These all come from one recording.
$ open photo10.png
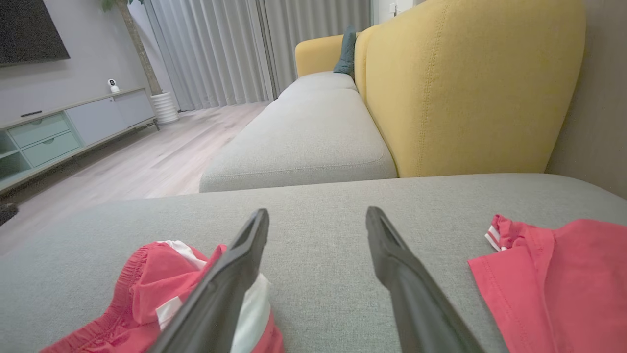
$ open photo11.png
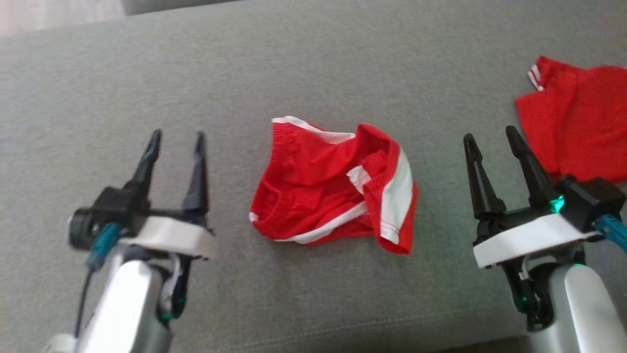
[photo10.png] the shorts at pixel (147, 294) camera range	209 millimetres
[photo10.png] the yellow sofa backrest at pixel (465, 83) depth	446 millimetres
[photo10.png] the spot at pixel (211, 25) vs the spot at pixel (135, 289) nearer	the spot at pixel (135, 289)
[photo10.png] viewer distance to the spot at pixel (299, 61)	2672 millimetres
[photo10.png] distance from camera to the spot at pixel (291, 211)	385 millimetres
